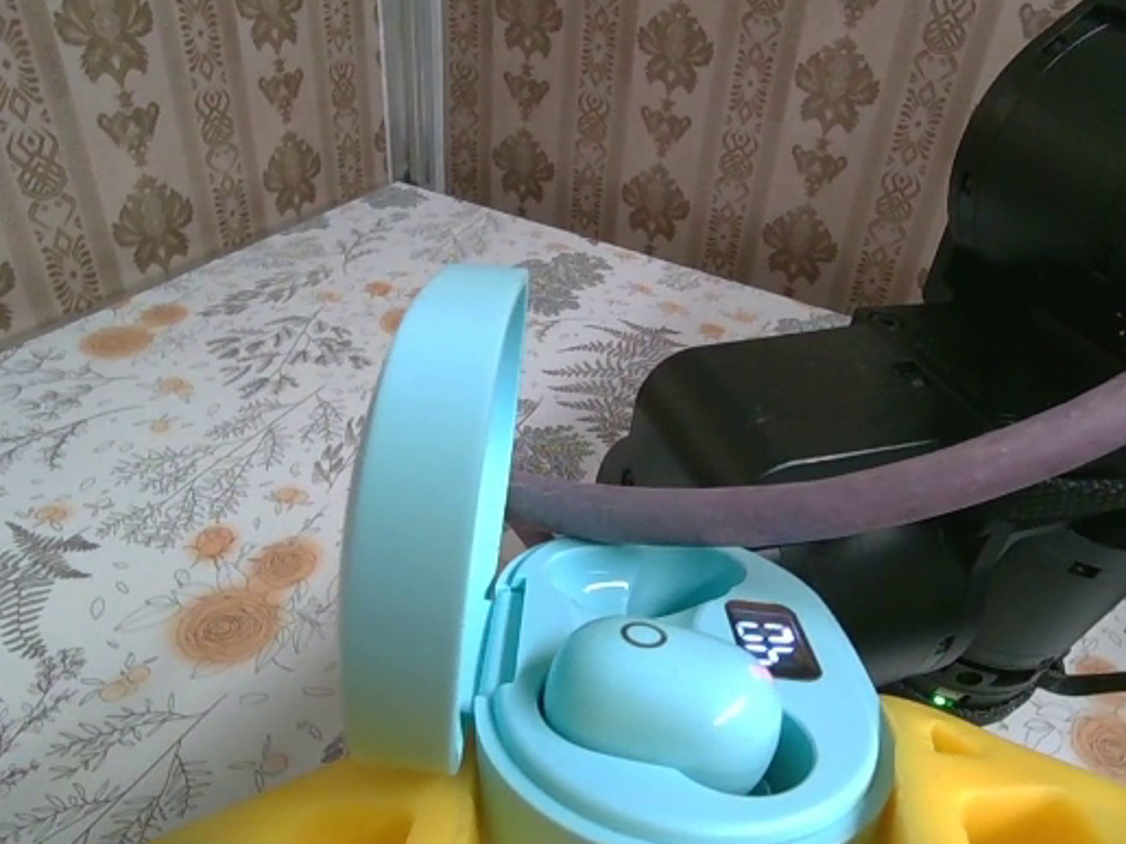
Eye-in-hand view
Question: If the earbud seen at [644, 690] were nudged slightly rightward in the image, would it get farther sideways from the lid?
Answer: yes

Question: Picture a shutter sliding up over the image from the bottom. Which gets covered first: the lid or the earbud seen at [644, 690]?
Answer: the earbud

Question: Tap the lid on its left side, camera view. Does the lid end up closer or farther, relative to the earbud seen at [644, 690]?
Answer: closer

